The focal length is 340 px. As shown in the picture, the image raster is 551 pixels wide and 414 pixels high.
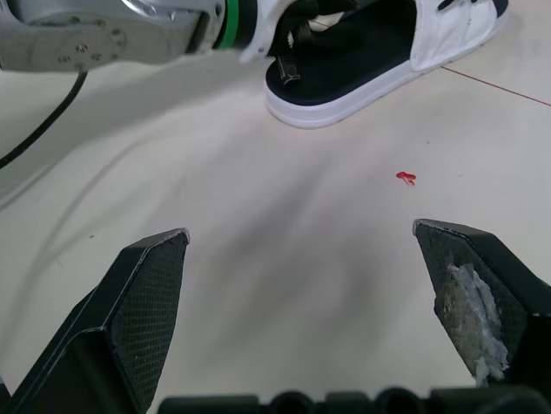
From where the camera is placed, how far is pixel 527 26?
0.320 metres

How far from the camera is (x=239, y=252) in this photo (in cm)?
21.2

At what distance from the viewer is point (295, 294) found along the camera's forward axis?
19.2 centimetres

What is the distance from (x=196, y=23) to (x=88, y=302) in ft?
0.675

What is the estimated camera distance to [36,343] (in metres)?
0.198

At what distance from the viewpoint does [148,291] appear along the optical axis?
0.074 metres

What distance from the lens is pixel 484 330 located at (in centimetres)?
6.8

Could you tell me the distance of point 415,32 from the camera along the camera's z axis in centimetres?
26.7

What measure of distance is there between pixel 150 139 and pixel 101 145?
0.042 m

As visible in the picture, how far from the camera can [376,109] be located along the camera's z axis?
0.885 feet

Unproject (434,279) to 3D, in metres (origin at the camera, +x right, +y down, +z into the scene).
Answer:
(0.043, 0.020, 0.091)

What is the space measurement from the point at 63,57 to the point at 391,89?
236 mm

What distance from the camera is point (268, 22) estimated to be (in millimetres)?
243

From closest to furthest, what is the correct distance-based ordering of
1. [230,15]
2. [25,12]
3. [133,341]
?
[133,341]
[25,12]
[230,15]

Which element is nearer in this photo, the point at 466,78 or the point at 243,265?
the point at 243,265

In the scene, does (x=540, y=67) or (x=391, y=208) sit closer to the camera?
(x=391, y=208)

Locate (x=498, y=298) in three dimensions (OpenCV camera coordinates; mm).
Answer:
(43, 18, 64)

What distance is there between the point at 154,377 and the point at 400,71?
288 millimetres

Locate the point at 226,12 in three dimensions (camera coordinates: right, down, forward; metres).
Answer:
(-0.032, -0.129, 0.225)

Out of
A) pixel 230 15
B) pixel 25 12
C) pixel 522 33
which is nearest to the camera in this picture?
pixel 25 12

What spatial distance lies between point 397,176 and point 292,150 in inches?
3.05

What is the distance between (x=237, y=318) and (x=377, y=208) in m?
0.111

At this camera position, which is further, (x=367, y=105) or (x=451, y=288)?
(x=367, y=105)
